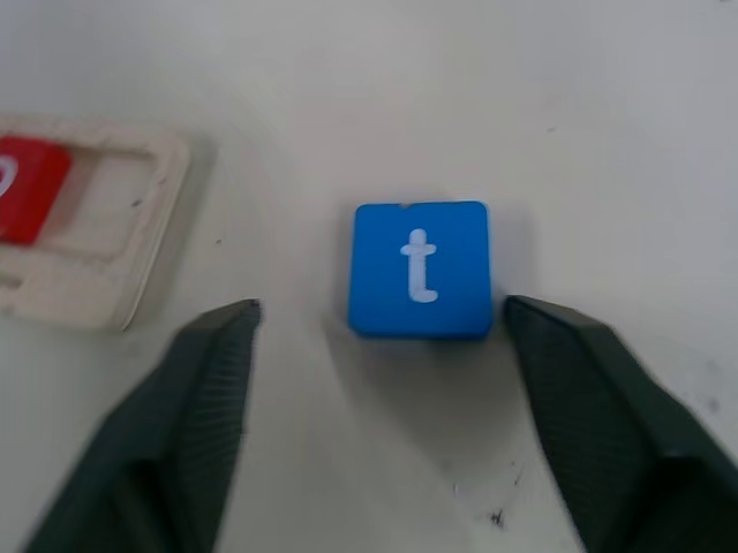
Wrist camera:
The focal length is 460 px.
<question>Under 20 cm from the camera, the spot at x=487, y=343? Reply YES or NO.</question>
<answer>YES</answer>
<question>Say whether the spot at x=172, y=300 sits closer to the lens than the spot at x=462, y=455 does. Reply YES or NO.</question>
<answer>NO</answer>
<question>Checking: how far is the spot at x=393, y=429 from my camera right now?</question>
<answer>10.1 cm</answer>
